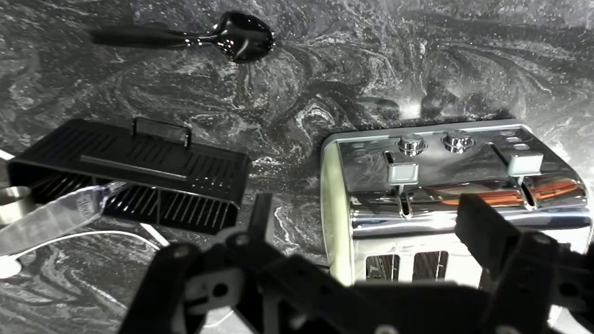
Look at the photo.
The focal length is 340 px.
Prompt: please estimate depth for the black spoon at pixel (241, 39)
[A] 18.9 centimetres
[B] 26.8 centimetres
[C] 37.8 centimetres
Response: [C]

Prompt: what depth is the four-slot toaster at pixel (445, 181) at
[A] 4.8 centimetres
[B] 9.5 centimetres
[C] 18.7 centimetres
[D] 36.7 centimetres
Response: [D]

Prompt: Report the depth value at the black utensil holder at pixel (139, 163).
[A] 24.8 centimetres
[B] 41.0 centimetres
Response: [B]

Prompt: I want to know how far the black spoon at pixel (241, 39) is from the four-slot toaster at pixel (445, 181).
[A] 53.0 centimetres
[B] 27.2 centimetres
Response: [B]

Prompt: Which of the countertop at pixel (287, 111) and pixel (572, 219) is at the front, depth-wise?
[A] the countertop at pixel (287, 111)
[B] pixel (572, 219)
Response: [B]

